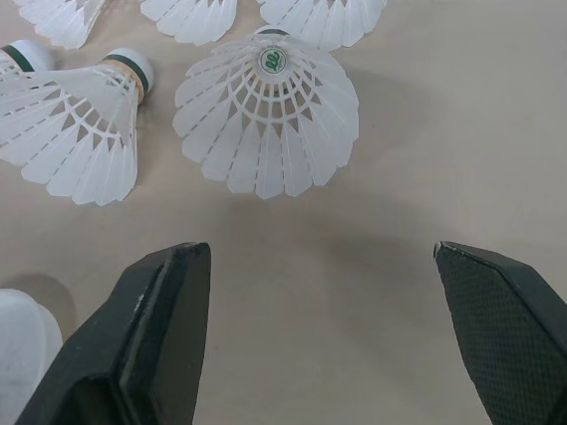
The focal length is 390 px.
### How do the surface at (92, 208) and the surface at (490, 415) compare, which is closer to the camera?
the surface at (490, 415)

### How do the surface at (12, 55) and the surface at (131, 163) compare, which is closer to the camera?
the surface at (131, 163)

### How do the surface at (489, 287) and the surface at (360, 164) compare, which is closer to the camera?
the surface at (489, 287)

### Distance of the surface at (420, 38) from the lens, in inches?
6.2 in

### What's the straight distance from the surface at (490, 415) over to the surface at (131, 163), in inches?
5.9 in

